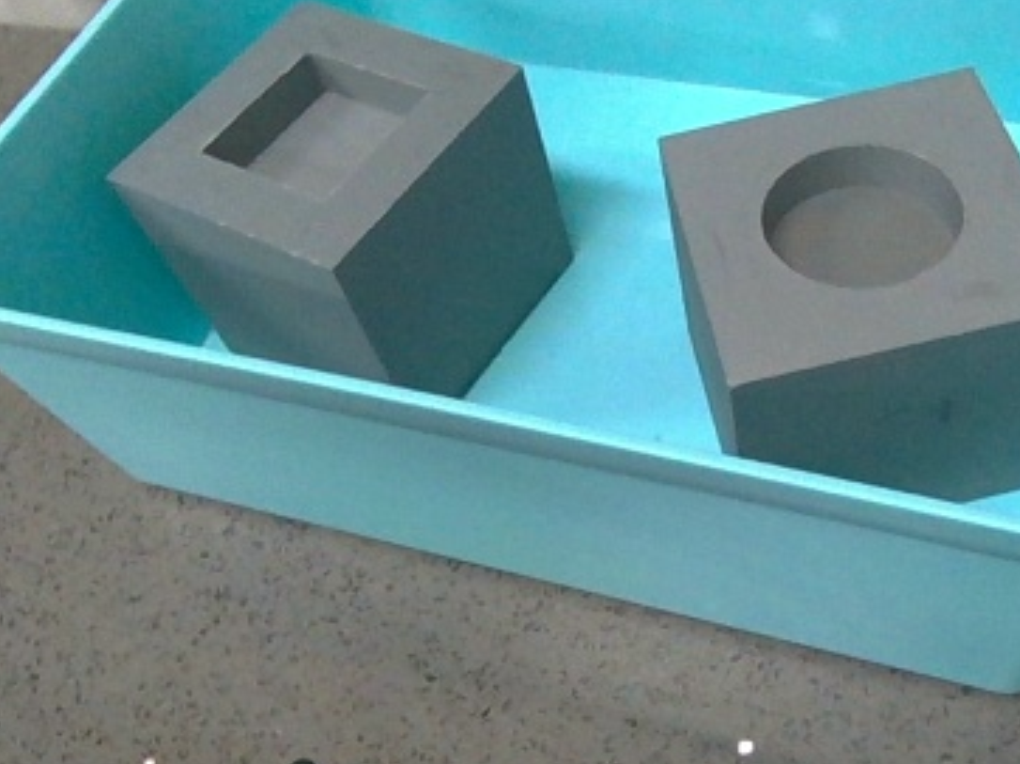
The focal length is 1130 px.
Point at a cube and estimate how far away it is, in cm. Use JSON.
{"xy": [347, 195], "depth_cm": 30.9}
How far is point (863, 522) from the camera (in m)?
0.231
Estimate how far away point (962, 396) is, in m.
0.283
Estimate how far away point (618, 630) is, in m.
0.324
